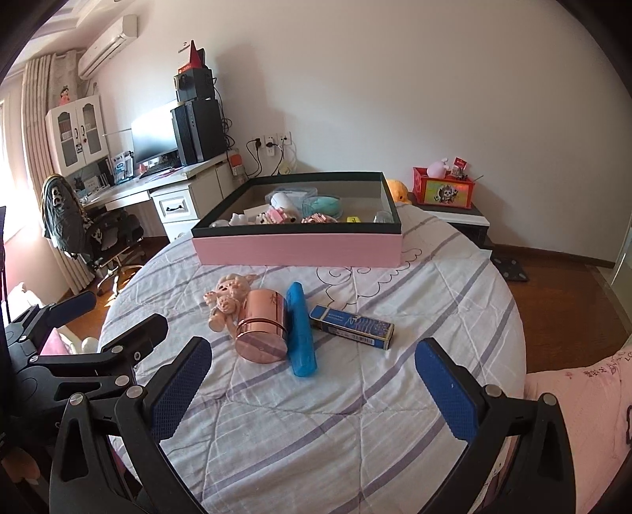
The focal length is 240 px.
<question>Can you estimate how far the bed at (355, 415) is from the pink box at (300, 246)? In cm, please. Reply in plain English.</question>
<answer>Around 20.1 centimeters.</answer>
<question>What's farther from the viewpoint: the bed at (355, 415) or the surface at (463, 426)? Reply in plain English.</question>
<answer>The bed at (355, 415) is deeper.</answer>
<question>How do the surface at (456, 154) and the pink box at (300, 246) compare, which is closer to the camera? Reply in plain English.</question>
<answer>Closer: the pink box at (300, 246)</answer>
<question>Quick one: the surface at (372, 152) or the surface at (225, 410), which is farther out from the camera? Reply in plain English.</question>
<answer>The surface at (372, 152).</answer>
